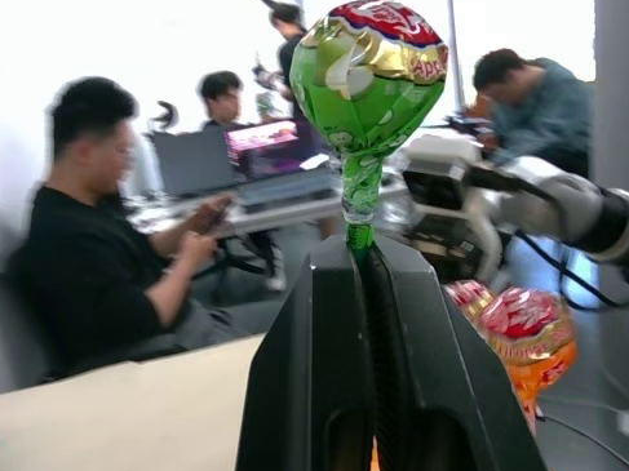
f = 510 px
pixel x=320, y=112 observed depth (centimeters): 9
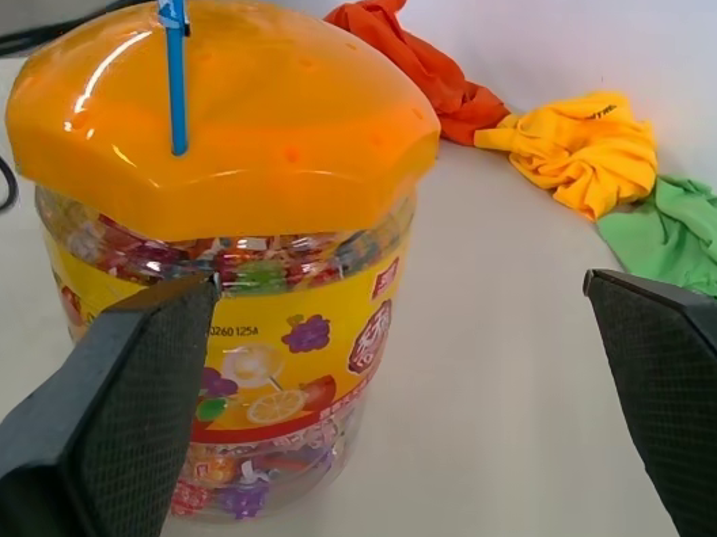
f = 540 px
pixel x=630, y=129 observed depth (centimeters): 62
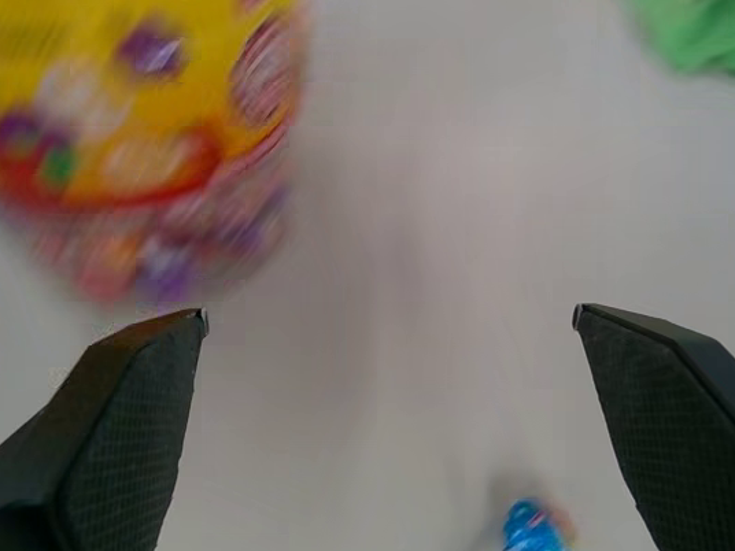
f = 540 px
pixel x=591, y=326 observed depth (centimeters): 10
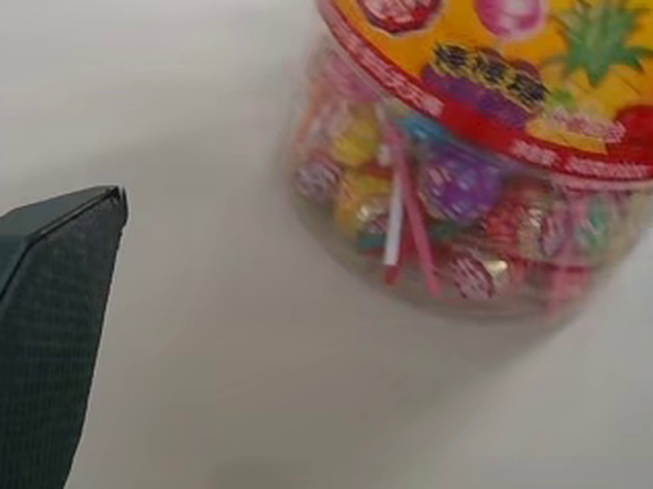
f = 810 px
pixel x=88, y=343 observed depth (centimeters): 9
